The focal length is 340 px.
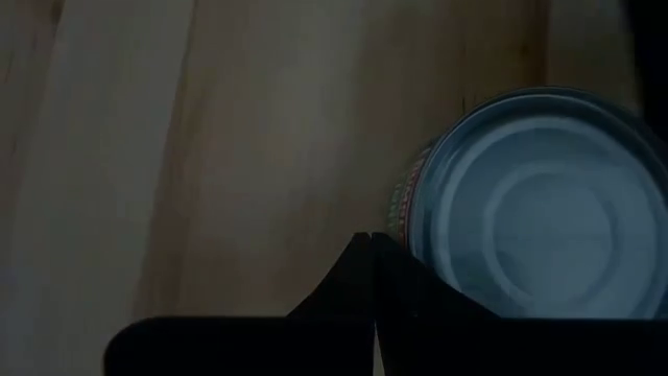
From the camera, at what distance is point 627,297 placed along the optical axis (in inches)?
4.16

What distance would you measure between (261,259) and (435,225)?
6.4 centimetres

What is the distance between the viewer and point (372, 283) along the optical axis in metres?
0.072

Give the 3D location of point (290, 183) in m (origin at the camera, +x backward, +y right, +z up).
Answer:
(-0.130, -0.018, 0.003)

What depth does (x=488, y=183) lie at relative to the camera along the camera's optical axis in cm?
10.8

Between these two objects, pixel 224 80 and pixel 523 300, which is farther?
pixel 224 80

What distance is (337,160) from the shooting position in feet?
0.434

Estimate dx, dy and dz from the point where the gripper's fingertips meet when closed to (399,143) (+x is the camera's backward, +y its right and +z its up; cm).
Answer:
(-2.5, 1.4, 3.7)

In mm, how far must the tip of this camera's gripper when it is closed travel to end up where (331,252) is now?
23

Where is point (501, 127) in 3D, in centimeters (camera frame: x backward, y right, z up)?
(-10.7, 5.2, 2.0)

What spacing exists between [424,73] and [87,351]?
164 mm

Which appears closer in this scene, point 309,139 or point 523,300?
point 523,300

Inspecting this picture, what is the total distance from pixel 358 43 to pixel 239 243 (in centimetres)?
9.3

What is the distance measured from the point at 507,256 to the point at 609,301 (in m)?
0.035

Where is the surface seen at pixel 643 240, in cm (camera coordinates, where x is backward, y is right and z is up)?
(-10.6, 9.7, -1.6)

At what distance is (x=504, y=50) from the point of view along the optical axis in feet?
0.465

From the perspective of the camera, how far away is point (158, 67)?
0.429 feet

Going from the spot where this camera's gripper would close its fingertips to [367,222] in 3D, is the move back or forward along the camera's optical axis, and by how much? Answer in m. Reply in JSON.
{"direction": "forward", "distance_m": 0.021}

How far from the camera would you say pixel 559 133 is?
4.22 inches

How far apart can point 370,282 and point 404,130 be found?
80 mm

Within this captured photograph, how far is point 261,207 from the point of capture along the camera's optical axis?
0.128 meters

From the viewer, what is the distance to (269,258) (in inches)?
4.98

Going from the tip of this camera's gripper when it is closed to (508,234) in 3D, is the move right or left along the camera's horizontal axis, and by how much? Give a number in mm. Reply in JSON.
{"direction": "right", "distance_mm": 45}

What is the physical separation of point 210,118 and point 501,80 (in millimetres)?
119

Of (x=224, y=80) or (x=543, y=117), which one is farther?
(x=224, y=80)
